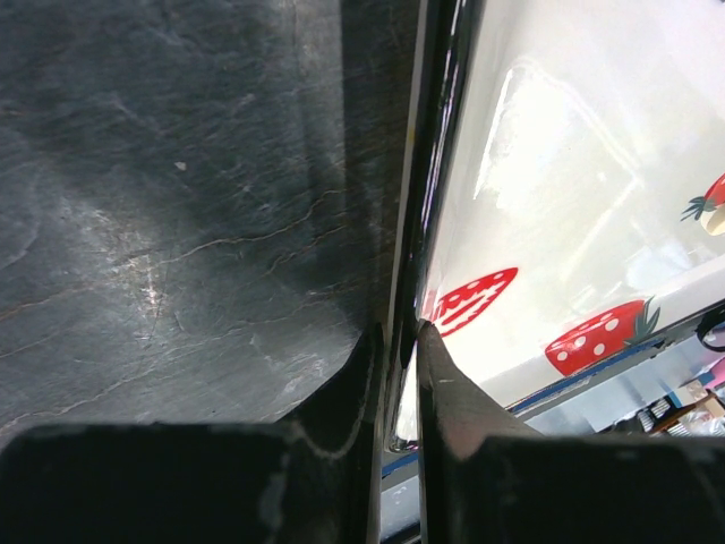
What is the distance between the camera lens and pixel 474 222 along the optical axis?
4.86 inches

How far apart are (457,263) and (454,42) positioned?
0.220 feet

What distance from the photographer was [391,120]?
0.088 m

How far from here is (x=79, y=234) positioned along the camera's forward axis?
82 mm

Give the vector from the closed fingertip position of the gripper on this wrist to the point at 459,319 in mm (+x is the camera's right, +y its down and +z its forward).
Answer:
(22, -3, 19)

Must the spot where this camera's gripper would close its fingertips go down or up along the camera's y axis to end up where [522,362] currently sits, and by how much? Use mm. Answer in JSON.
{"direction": "down", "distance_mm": 26}

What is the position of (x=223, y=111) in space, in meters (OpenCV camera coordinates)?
(-0.020, -0.024, 0.074)

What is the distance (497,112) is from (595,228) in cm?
8.0

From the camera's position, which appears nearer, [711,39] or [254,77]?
[254,77]

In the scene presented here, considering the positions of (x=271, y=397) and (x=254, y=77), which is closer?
(x=254, y=77)

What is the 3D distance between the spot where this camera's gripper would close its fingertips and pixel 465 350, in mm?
54

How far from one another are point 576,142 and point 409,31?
60 mm

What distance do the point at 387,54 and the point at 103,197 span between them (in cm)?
4.9

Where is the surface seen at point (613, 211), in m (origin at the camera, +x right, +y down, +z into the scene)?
(0.082, -0.020, 0.153)

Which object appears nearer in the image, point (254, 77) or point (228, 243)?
point (254, 77)

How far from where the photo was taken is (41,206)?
2.97 inches

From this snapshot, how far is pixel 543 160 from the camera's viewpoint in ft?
0.378

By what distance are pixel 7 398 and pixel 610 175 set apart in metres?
0.155

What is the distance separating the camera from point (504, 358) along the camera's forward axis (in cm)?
22.1

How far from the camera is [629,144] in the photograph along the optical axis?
12.5cm

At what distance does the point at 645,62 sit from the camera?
0.333 feet

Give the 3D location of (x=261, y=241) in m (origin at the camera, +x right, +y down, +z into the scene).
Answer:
(-0.020, -0.006, 0.100)

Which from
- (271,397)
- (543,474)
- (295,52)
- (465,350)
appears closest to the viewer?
(543,474)

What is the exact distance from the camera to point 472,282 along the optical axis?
0.490ft

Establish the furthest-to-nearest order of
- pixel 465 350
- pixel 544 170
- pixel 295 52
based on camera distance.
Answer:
pixel 465 350 > pixel 544 170 > pixel 295 52

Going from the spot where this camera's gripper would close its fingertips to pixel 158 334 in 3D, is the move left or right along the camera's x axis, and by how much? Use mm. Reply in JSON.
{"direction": "left", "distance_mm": 56}

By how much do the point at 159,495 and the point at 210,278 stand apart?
0.073 metres
